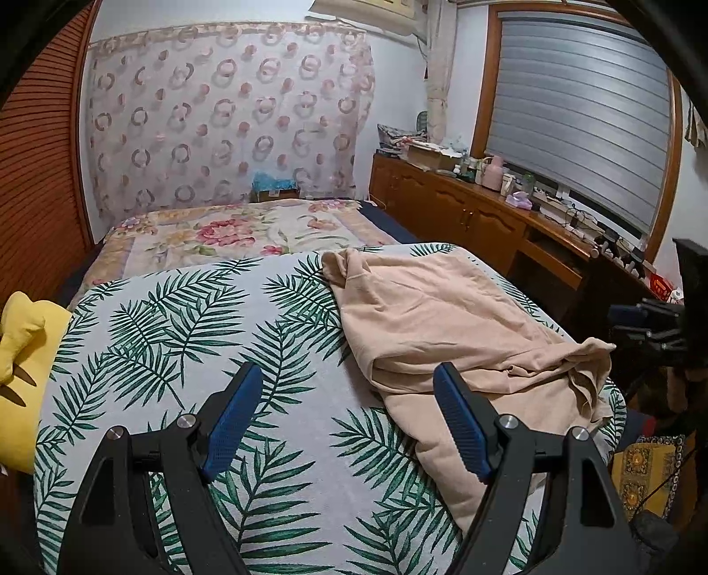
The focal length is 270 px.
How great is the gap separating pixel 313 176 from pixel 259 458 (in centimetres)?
207.3

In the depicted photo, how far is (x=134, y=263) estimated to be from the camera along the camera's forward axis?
726 mm

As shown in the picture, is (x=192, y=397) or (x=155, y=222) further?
(x=155, y=222)

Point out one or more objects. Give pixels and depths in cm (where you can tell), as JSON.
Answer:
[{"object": "long wooden sideboard", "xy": [465, 208], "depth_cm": 141.0}, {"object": "grey blind", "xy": [584, 111]}]

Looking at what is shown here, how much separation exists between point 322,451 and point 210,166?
6.459 feet

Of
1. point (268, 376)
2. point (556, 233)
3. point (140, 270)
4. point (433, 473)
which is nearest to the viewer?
point (433, 473)

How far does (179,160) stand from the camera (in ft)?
4.732

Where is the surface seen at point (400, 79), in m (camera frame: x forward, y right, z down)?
(1.709, 0.452, -1.812)

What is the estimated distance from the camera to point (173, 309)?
0.827 feet

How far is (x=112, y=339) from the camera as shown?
20.3cm

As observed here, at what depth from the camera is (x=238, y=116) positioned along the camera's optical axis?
1.459 metres

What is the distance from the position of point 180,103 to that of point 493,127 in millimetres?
2164

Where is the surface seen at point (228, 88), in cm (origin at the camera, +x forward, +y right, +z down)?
(130.2, -78.5, -139.7)

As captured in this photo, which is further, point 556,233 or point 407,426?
point 556,233

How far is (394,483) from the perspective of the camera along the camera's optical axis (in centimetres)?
15.2

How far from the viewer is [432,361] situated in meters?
0.212

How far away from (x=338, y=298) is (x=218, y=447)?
0.236 meters

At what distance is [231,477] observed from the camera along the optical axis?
0.451ft
